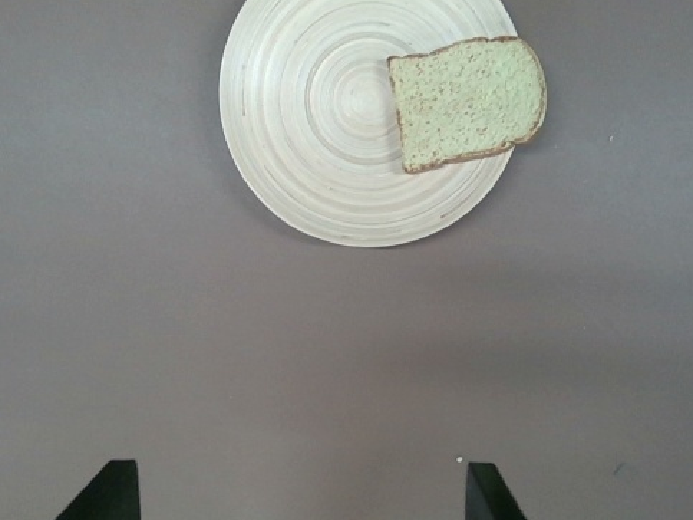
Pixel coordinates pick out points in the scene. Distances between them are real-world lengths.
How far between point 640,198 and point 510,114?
193mm

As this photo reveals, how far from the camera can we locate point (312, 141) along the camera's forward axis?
58.9 centimetres

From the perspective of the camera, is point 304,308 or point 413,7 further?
point 304,308

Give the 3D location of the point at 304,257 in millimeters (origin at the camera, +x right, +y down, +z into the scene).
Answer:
(-46, -2, 618)

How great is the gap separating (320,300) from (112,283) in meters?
0.23

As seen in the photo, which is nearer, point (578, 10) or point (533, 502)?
point (578, 10)

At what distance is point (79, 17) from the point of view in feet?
1.92

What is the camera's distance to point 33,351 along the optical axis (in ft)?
2.05

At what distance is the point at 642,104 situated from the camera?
59.8 cm

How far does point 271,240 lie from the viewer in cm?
61.6

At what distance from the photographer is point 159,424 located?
63.7cm

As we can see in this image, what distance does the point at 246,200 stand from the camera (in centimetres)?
61.1

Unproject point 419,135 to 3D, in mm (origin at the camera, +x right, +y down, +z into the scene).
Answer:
(73, -124, 565)

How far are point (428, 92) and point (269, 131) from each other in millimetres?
166

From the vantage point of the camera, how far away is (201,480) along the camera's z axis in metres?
0.65

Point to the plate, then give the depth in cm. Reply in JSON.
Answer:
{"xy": [306, 107], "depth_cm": 58.6}

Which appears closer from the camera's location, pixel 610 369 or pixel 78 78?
pixel 78 78

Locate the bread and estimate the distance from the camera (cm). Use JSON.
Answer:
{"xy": [465, 102], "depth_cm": 54.9}

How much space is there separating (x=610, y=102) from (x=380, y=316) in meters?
0.33
